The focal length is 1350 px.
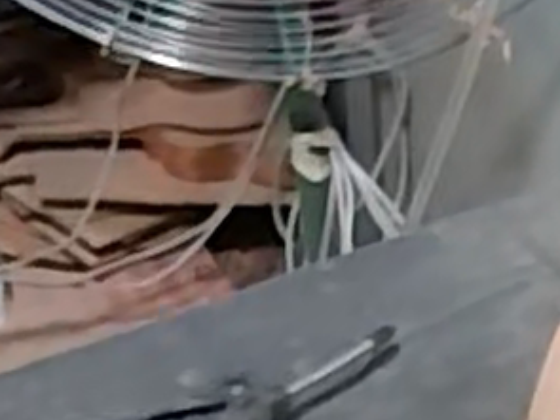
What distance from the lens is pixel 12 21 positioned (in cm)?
208.1

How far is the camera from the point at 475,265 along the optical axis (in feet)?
3.17

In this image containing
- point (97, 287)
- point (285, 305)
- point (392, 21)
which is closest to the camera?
point (285, 305)

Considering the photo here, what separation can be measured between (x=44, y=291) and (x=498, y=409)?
122.8 centimetres

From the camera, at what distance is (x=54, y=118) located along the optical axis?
82.72 inches

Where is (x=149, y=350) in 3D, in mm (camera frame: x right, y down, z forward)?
(-88, 95, 930)

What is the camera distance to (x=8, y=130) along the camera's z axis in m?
2.11

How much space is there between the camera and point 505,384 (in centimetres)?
85.3

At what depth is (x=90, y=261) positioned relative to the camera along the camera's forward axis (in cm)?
200.2

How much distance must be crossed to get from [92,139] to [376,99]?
18.90 inches

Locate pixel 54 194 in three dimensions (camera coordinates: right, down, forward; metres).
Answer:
(-0.340, -0.023, 2.104)

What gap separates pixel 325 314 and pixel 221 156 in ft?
3.75

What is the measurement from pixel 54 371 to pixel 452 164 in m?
0.76

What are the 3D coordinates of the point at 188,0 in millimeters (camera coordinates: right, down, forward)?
(-87, -203, 1332)

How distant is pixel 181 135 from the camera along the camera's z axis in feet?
6.76

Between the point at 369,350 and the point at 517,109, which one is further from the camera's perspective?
the point at 517,109

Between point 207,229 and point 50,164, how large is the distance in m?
0.34

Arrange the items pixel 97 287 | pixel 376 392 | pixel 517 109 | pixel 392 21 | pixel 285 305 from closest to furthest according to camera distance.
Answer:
pixel 376 392, pixel 285 305, pixel 392 21, pixel 517 109, pixel 97 287

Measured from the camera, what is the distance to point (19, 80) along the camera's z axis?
219.0cm

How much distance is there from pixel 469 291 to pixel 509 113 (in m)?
0.59

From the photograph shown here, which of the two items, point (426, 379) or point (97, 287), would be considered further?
point (97, 287)

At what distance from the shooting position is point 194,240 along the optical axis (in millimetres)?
1970

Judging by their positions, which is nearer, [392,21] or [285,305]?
[285,305]
